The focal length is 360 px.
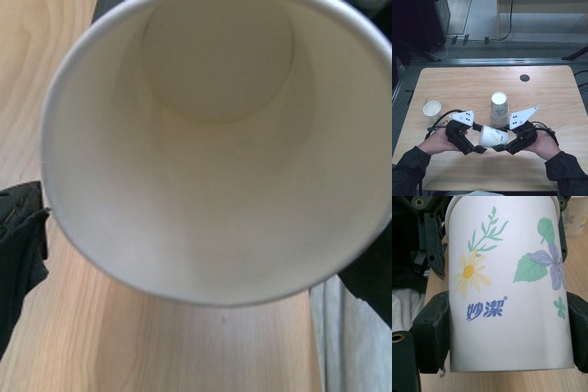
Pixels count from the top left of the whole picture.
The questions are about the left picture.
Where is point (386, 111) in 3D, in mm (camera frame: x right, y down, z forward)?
(34, -15, 69)

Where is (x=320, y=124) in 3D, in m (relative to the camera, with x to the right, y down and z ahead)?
(0.031, -0.018, 0.093)

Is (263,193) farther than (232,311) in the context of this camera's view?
No

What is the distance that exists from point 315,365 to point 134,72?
0.688ft

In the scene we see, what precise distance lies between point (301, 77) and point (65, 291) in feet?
0.548

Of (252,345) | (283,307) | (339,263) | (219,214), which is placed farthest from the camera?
(283,307)

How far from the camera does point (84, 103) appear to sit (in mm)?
75

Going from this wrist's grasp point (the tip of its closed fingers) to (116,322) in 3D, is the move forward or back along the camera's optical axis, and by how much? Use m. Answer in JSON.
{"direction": "forward", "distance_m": 0.088}

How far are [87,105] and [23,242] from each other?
3.6cm

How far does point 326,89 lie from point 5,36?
29.6 cm

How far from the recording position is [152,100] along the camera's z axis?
12.1cm

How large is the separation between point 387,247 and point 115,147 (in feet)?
0.227

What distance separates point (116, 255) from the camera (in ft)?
0.263

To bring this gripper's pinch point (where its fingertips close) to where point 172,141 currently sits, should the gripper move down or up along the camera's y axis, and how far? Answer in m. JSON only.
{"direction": "up", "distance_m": 0.020}

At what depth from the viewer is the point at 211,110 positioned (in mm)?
127

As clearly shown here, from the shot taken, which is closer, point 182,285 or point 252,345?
point 182,285

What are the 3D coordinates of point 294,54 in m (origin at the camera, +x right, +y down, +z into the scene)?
(0.028, -0.041, 0.106)

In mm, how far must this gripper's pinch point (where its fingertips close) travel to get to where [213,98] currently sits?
38

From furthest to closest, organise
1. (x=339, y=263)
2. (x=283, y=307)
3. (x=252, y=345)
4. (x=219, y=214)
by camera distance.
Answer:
(x=283, y=307), (x=252, y=345), (x=219, y=214), (x=339, y=263)

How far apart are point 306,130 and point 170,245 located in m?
0.047

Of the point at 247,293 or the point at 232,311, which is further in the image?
the point at 232,311

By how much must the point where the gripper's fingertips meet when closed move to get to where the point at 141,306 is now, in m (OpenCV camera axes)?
(-0.029, 0.064, 0.098)

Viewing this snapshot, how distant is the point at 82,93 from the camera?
72 mm

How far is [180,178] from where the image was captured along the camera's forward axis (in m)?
0.108

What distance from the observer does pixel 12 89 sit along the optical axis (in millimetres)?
259

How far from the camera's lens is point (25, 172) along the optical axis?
0.746ft

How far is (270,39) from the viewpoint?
0.344ft
